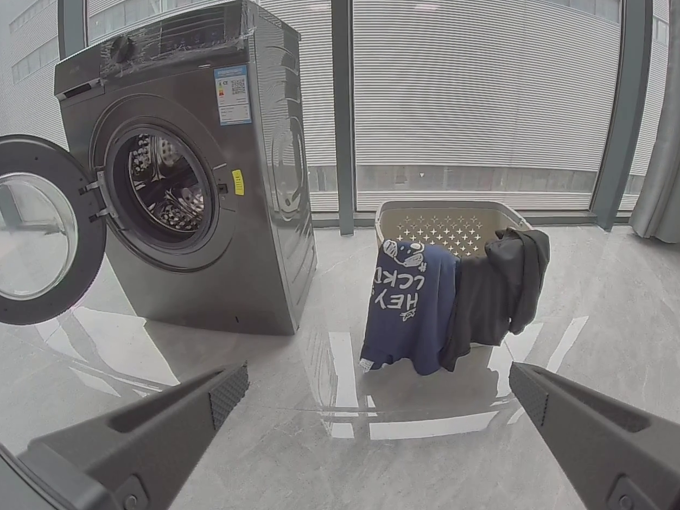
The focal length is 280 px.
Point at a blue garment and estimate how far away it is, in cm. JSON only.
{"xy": [415, 277], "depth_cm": 57.0}
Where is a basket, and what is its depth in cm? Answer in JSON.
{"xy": [455, 225], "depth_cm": 82.4}
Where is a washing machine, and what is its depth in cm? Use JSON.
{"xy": [202, 167], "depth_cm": 55.0}
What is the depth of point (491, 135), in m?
1.300
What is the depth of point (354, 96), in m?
1.217
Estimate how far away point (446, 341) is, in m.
0.622
